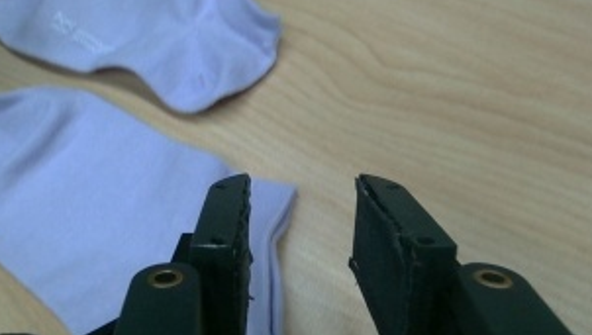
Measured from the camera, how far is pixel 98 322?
5.61 inches

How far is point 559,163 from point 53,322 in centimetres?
19.7

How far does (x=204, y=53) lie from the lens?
0.206 m

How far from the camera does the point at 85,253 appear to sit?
15.8 centimetres

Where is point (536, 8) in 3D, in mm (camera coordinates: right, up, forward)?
(114, 76, 213)

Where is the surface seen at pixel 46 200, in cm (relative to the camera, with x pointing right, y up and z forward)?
(-10.5, -1.4, 17.2)

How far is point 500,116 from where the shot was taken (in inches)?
7.13

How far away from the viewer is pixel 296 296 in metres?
0.146

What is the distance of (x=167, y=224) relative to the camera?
16.1 cm

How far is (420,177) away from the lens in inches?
6.63

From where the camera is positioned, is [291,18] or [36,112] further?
[291,18]

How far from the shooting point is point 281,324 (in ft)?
0.459

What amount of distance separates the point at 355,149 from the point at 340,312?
0.218 feet

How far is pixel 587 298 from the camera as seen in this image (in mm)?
141

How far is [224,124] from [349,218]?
7.1 centimetres

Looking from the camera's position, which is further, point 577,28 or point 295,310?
point 577,28

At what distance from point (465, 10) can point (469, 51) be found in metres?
0.028

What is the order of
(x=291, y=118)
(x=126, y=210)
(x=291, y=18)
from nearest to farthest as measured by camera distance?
(x=126, y=210) → (x=291, y=118) → (x=291, y=18)

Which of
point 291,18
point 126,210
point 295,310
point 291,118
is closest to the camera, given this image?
point 295,310

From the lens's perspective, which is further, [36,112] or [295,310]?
[36,112]

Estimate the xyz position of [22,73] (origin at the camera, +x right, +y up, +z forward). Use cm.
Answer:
(-14.6, 5.0, 21.8)

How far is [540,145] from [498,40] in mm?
59

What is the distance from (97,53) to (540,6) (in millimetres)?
220
